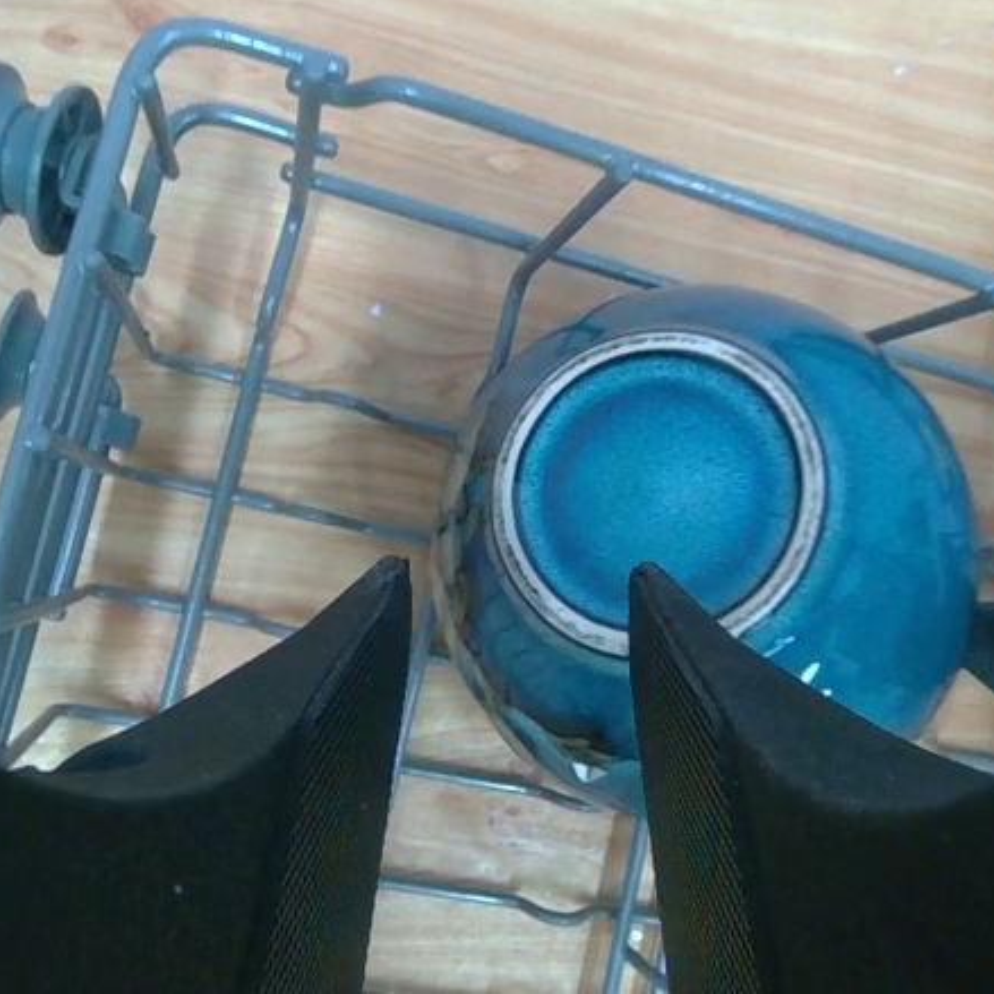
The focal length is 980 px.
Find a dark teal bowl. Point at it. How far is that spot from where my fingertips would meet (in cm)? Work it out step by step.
Where the fingertips would meet: pixel (515, 582), depth ≈ 14.9 cm
Dark teal bowl: pixel (698, 438), depth ≈ 17.6 cm
Forward = object depth - fingertip depth = 17.6 - 14.9 = 2.7 cm
Right of the fingertips ≈ 3.3 cm
Down from the fingertips ≈ -2.2 cm
Straight-line distance = √(forward² + right² + down²) = √(2.7² + 3.3² + (-2.2)²) = 4.8 cm
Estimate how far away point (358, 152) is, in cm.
26.0
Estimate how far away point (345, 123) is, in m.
0.26
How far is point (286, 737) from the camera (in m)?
0.08
